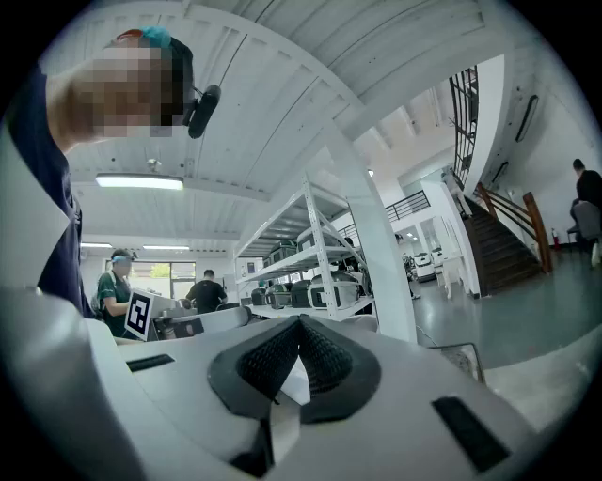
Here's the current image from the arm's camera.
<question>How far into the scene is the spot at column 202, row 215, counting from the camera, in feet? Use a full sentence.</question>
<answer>The spot at column 202, row 215 is at a depth of 8.0 feet.</answer>
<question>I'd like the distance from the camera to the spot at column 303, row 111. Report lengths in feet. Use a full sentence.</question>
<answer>The distance from the camera to the spot at column 303, row 111 is 3.7 feet.</answer>
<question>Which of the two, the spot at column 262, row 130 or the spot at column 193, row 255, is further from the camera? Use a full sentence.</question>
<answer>Checking the spot at column 262, row 130 against the spot at column 193, row 255, the farther from the camera turns out to be the spot at column 193, row 255.</answer>
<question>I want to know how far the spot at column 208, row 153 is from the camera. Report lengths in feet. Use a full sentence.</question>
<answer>The camera is separated from the spot at column 208, row 153 by 4.4 feet.</answer>
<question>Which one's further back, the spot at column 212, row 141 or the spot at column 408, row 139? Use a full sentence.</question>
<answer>Seen from the camera, of the spot at column 212, row 141 and the spot at column 408, row 139 the further one is the spot at column 408, row 139.</answer>
